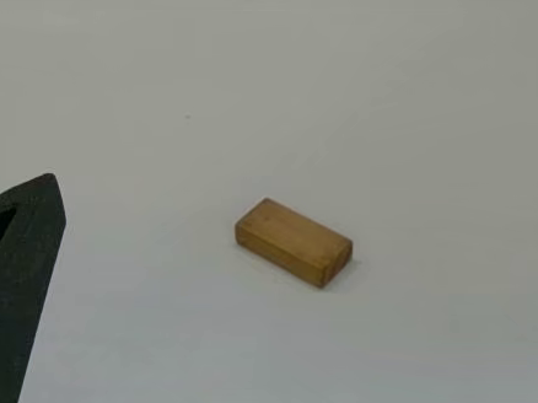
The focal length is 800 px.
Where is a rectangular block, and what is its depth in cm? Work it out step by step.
Pixel: (295, 242)
Endpoints: (242, 216), (343, 269)
Apparent size = √((343 - 242)² + (269 - 216)²) = 114 px
Actual size ≈ 6.0 cm
Distance = focal length · actual size / apparent size = 800 · 6.0 / 114 = 42.1 cm
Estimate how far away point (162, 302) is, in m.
0.385
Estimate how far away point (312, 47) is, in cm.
57.8
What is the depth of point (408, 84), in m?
0.538
